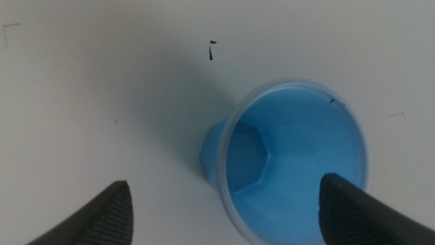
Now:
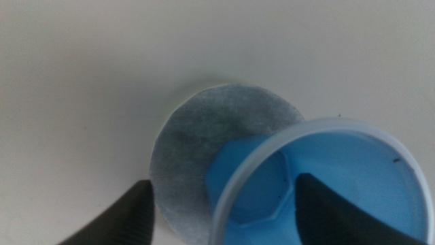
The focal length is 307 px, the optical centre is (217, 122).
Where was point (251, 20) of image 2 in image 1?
out of view
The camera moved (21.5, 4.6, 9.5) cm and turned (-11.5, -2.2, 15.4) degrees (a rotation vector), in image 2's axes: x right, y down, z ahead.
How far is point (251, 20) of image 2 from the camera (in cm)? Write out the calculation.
Same point in image 1: out of view, so can't triangulate
Depth by eye ~ 16.2 cm
